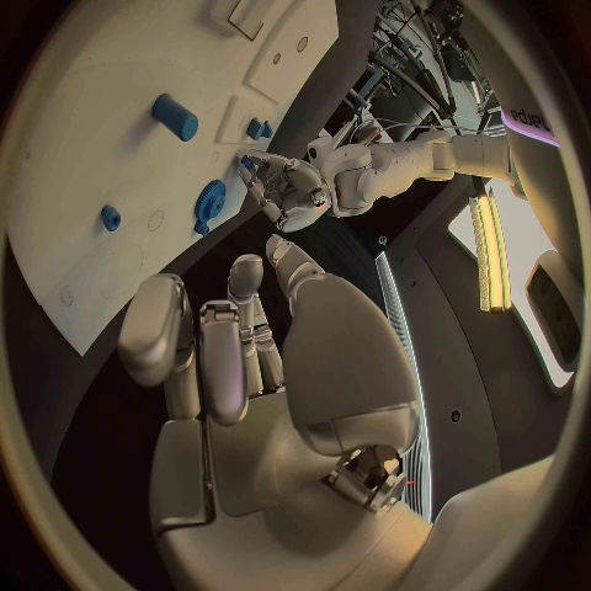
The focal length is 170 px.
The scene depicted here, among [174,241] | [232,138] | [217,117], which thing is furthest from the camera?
[174,241]

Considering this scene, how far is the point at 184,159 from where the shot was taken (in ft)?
0.456

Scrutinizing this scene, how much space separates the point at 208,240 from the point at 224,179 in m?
0.151

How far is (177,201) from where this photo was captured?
0.174m

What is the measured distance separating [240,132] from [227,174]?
74 millimetres

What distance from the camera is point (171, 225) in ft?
0.627

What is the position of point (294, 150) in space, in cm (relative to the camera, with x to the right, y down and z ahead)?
(1.5, -40.5, 50.3)

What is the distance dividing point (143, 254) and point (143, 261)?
12 mm

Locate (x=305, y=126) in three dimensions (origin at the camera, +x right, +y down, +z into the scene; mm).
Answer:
(47, -413, 409)

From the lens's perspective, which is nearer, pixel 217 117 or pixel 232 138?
pixel 217 117

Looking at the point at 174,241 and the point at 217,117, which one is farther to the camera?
the point at 174,241

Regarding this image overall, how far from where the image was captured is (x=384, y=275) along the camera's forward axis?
2.696 metres

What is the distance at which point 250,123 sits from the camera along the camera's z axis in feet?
0.611

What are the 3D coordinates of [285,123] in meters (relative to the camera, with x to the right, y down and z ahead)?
(-0.012, -0.304, 0.295)

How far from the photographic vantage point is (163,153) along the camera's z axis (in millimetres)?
108

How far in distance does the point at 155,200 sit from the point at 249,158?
16.8cm

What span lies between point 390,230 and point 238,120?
11.049 feet

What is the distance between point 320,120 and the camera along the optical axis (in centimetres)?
47.5

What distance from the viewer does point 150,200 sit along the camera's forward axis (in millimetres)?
129

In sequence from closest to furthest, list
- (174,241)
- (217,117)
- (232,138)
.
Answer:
(217,117) < (232,138) < (174,241)

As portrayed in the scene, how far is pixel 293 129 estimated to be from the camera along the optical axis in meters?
0.358

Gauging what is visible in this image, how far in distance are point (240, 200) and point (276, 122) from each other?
17.2 cm
